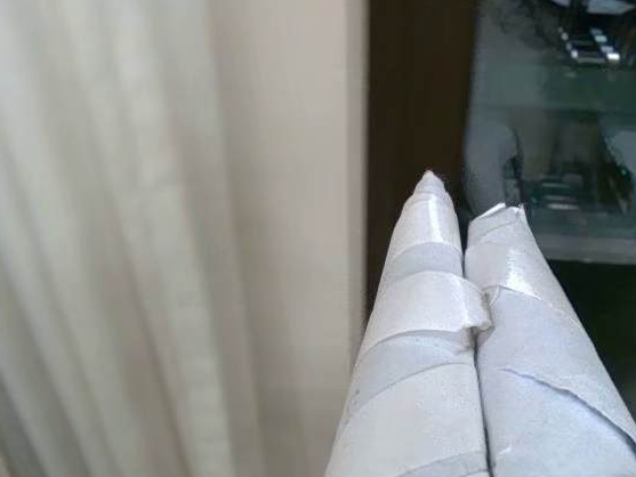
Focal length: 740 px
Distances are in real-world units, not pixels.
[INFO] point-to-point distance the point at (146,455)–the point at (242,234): 9.0 inches
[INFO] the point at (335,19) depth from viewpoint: 23.5 inches
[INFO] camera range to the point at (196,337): 26.0 inches
